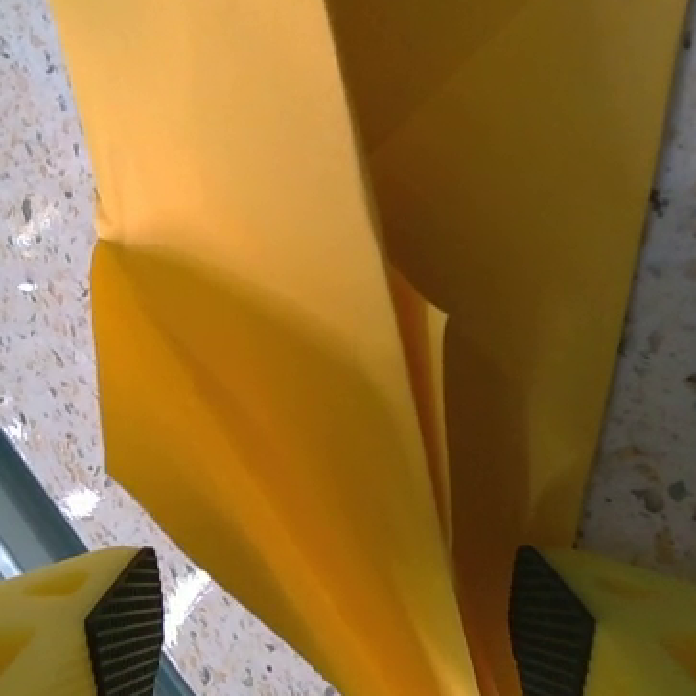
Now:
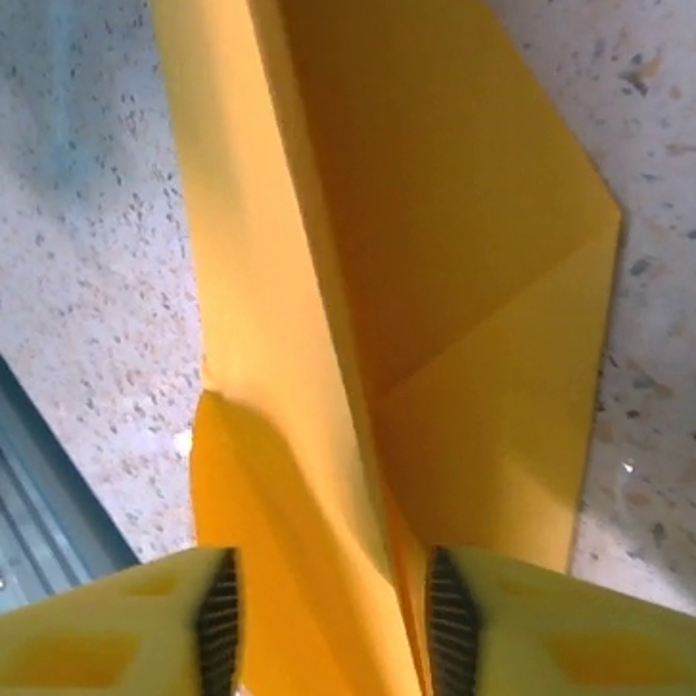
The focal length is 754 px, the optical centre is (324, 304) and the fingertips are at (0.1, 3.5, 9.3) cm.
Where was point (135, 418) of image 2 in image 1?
out of view
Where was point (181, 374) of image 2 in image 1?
[19, 141]
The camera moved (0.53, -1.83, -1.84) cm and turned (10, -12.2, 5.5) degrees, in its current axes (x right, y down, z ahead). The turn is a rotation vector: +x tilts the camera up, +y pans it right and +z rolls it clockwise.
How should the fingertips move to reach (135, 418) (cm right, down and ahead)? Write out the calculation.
Same point in image 1: out of view, so can't triangulate
Estimated depth ≈ 21.4 cm
Right of the camera = (x - centre x) * depth / focal length = (135 - 324) * 21.4 / 754 = -5.4 cm
Down from the camera = (y - centre y) * depth / focal length = (418 - 304) * 21.4 / 754 = 3.2 cm
Offset = (right, down, depth) - fingertips = (-5.4, 3.2, 21.4) - (0.1, 3.5, 9.3) = (-5.5, -0.3, 12.1) cm
Between the fingers? no
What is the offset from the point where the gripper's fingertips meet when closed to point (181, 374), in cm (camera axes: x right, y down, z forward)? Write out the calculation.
Same point in image 1: (19, 141)
Lens distortion: small
Without the rotation = (19, 141) rotated by (-10, 12.2, -5.5) degrees = (191, 301)
Disparity in y = 301 - 374 = -73 px
Pixels from centre = 301 - 304 = -3 px
Depth = (focal length * move down - pixels from centre * move ahead) / disparity = (754 * (-1.83) - (-3) * (-1.84)) / (-73) = (-1379.82 - 5.52) / (-73) = -1385.34 / (-73) = 19.0 cm
Right of the camera = (x - centre x) * depth / focal length = (181 - 324) * 19.0 / 754 = -3.6 cm
Down from the camera = (y - centre y) * depth / focal length = (374 - 304) * 19.0 / 754 = 1.8 cm
Offset = (right, down, depth) - fingertips = (-3.6, 1.8, 19.0) - (0.1, 3.5, 9.3) = (-3.7, -1.7, 9.7) cm
Between the fingers? no
